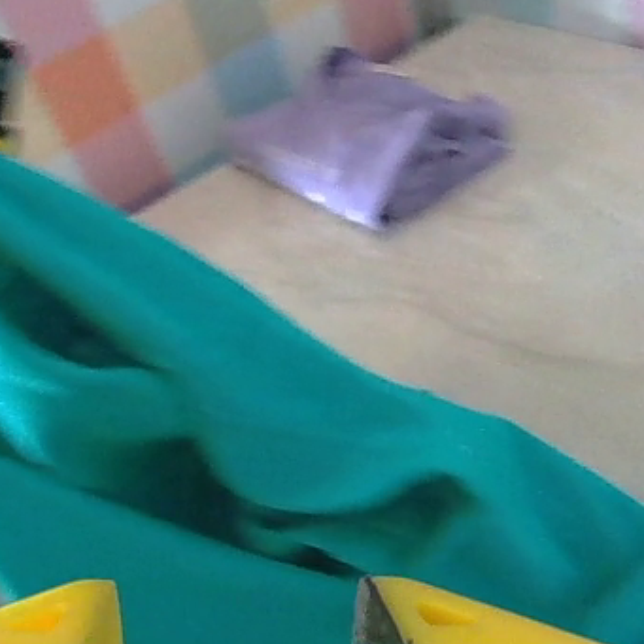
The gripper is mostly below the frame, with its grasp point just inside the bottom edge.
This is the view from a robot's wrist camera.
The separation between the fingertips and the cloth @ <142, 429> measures 5.5 centimeters.
